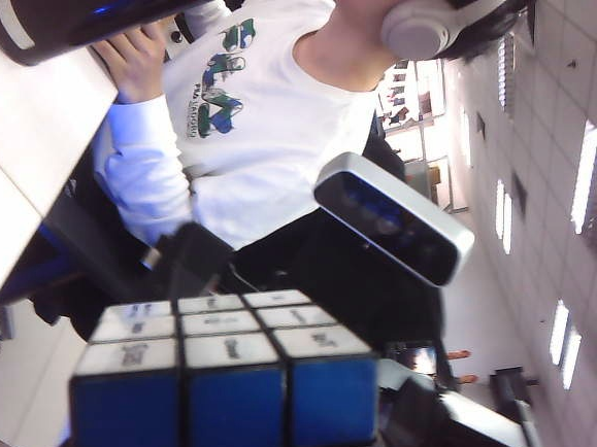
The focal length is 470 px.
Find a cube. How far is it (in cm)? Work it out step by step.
Location: (124, 383)
Opposite edges: (71, 409), (178, 404)
Apparent span = sqrt((178 - 71)^2 + (409 - 404)^2) = 107 px
Real span: about 1.8 cm
Distance from the camera = focal length * real span / apparent span = 470 * 1.8 / 107 = 7.9 cm
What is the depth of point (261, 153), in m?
0.714
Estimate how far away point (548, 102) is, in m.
3.471
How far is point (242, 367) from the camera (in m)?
0.087
